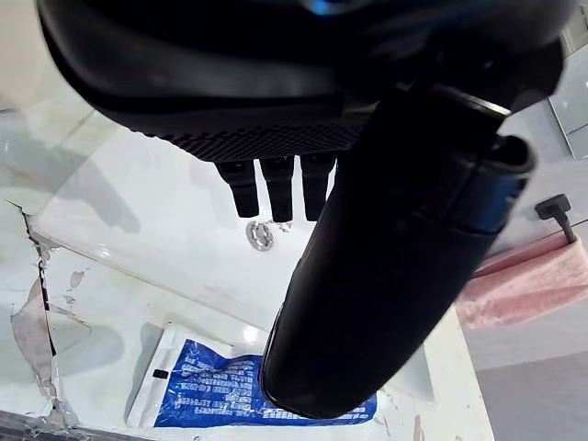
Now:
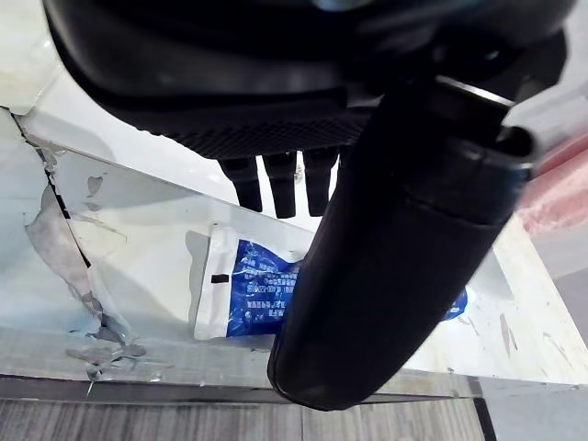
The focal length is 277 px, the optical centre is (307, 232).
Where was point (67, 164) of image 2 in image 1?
[58, 260]
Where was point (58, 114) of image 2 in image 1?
[62, 212]
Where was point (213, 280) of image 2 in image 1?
[155, 374]
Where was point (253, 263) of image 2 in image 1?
[192, 361]
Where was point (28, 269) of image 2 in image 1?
[6, 355]
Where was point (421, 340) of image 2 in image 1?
on the gripper
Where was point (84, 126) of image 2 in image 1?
[82, 222]
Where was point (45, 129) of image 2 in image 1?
[48, 226]
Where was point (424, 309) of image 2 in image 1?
on the gripper
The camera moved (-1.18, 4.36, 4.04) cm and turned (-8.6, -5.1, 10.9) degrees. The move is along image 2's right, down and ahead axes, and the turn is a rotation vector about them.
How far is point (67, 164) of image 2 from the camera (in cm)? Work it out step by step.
Same point in image 1: (58, 260)
Lens distortion: small
With the camera's turn undone = (58, 260) rotated by (8.6, 5.1, -10.9) degrees = (108, 259)
Shift in y = 259 − 164 = 95 px
Pixels from centre = 259 − 232 = 27 px
Depth = (focal length × move down − pixels from centre × move ahead) ÷ shift = (277 × 4.36 − 27 × 4.04) ÷ 95 = (1207.72 − 109.08) ÷ 95 = 1098.64 ÷ 95 = 11.6 cm
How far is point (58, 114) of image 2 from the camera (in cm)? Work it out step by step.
Same point in image 1: (62, 212)
Lens distortion: small
With the camera's turn undone = (62, 212) rotated by (8.6, 5.1, -10.9) degrees = (98, 215)
Shift in y = 215 − 114 = 101 px
Pixels from centre = 215 − 232 = -17 px
Depth = (focal length × move down − pixels from centre × move ahead) ÷ shift = (277 × 4.36 − (-17) × 4.04) ÷ 101 = (1207.72 − (-68.68)) ÷ 101 = 1276.4 ÷ 101 = 12.6 cm
